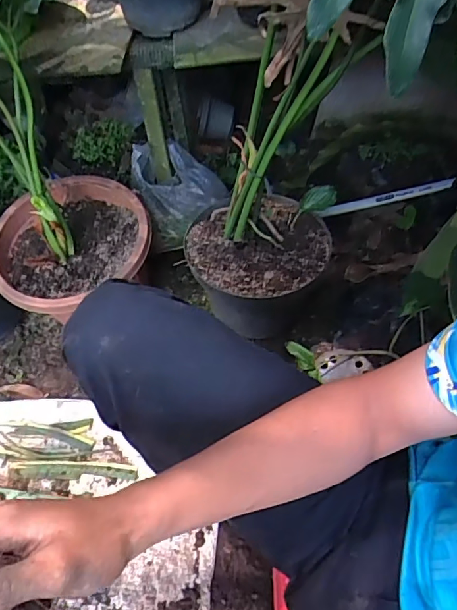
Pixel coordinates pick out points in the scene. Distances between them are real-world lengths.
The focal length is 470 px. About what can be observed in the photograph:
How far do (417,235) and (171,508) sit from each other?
0.941 meters

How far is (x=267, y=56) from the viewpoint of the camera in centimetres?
75.4

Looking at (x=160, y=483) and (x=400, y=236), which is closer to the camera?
(x=160, y=483)

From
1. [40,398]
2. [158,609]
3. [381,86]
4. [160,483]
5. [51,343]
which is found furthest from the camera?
[381,86]

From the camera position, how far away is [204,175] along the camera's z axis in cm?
110.4

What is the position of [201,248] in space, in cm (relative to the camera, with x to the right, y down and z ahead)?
(-5.1, -10.8, 90.5)

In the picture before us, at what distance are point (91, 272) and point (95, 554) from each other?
2.108ft

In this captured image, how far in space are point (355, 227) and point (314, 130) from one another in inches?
11.89

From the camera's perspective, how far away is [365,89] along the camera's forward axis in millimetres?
1205

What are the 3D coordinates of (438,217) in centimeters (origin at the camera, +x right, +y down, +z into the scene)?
(49.3, -20.7, 111.2)

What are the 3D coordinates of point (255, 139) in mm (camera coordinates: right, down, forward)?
(44, -273, 779)

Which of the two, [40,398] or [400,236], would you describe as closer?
[40,398]

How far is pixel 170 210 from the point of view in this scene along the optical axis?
3.296 feet

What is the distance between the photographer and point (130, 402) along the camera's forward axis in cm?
41.5

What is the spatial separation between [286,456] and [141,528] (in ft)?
0.410

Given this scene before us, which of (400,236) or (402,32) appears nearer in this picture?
(402,32)

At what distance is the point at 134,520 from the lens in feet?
1.000

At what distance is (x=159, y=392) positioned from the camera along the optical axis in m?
0.420

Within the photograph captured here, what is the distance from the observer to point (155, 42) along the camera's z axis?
2.934 feet

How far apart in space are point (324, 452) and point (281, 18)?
505 mm

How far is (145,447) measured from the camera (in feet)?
1.421

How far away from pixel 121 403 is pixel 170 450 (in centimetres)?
6.5

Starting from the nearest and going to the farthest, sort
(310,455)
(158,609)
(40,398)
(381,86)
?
1. (310,455)
2. (158,609)
3. (40,398)
4. (381,86)
